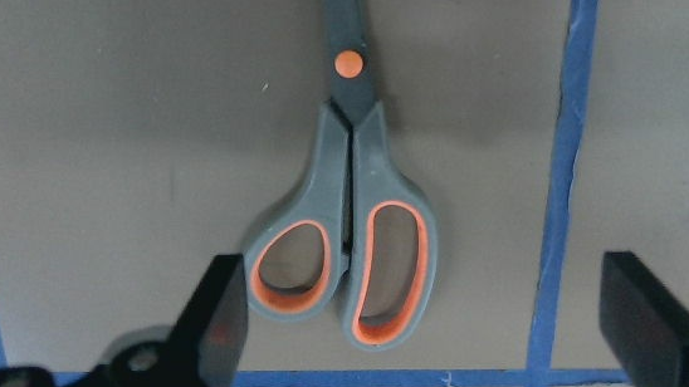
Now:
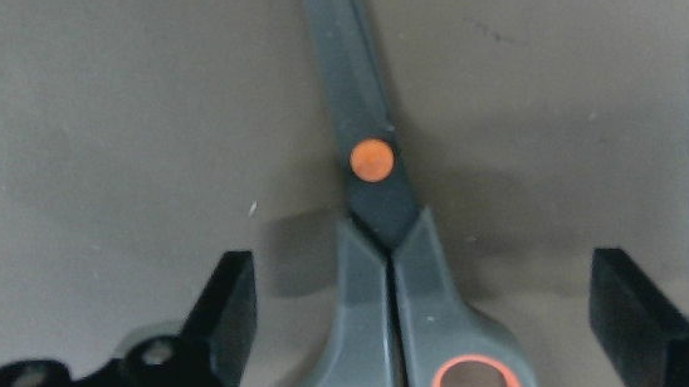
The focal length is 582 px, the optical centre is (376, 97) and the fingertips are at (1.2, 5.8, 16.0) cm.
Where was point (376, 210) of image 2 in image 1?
[347, 97]
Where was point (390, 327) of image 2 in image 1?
[346, 175]
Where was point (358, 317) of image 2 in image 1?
[326, 167]
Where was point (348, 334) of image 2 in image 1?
[317, 178]
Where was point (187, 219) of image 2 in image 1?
[220, 87]
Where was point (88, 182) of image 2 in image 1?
[157, 53]
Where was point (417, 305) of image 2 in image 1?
[365, 163]
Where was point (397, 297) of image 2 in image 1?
[353, 156]
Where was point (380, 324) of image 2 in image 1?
[339, 173]
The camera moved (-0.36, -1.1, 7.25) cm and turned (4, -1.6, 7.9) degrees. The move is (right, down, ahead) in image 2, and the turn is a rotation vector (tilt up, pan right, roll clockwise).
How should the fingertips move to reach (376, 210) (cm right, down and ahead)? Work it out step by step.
Match in image 1: (347, 97)
Lens distortion: small
Corrected for the turn = (347, 97) rotated by (-4, 1.6, -7.9) degrees = (366, 140)
Shift in y = 140 - 210 = -70 px
Pixels from centre = 140 - 97 = 43 px
Depth = (focal length × move down - pixels from centre × move ahead) / shift = (582 × (-1.1) - 43 × 7.25) / (-70) = (-640.2 - 311.75) / (-70) = -951.95 / (-70) = 13.6 cm
Right of the camera = (x - centre x) × depth / focal length = (376 - 376) × 13.6 / 582 = 0.0 cm
Down from the camera = (y - centre y) × depth / focal length = (210 - 97) × 13.6 / 582 = 2.6 cm
Offset = (right, down, depth) - fingertips = (0.0, 2.6, 13.6) - (1.2, 5.8, 16.0) = (-1.2, -3.2, -2.4) cm
Between the fingers? no
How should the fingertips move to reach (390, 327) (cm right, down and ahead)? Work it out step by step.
Match in image 1: (346, 175)
Lens distortion: small
Corrected for the turn = (346, 175) rotated by (-4, 1.6, -7.9) degrees = (376, 219)
Shift in y = 219 - 327 = -108 px
Pixels from centre = 219 - 97 = 122 px
Depth = (focal length × move down - pixels from centre × move ahead) / shift = (582 × (-1.1) - 122 × 7.25) / (-108) = (-640.2 - 884.5) / (-108) = -1524.7 / (-108) = 14.1 cm
Right of the camera = (x - centre x) × depth / focal length = (390 - 376) × 14.1 / 582 = 0.3 cm
Down from the camera = (y - centre y) × depth / focal length = (327 - 97) × 14.1 / 582 = 5.6 cm
Offset = (right, down, depth) - fingertips = (0.3, 5.6, 14.1) - (1.2, 5.8, 16.0) = (-0.9, -0.2, -1.9) cm
Between the fingers? yes
